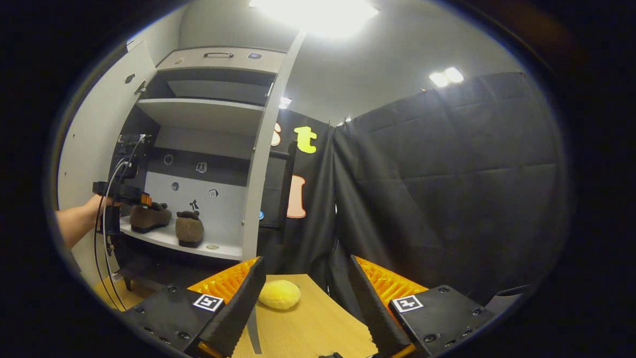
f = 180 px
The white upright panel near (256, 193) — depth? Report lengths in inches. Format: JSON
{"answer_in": 6.5}

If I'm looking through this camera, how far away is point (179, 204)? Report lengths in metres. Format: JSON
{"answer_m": 0.529}

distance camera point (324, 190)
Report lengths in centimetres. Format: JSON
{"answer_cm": 124.3}

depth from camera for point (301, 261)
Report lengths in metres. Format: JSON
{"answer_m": 1.051}

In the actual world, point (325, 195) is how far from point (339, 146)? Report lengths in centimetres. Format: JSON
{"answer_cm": 48.1}

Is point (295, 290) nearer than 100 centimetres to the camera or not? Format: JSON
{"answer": true}

